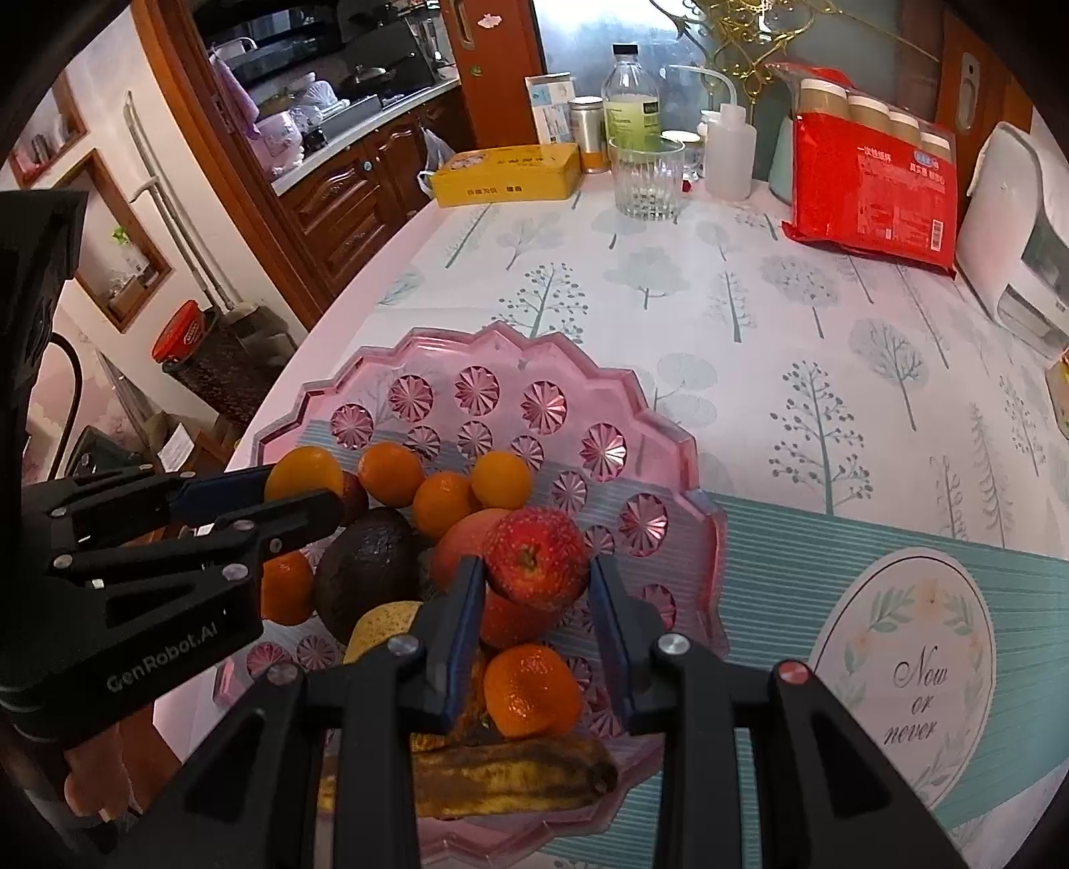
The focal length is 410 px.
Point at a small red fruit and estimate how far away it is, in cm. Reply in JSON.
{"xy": [536, 553], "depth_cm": 11.0}
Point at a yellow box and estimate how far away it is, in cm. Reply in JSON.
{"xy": [518, 173], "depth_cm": 40.4}
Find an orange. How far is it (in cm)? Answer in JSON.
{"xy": [528, 686], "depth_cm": 13.7}
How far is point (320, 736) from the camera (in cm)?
6.2
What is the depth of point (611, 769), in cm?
8.8
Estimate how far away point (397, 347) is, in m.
0.233
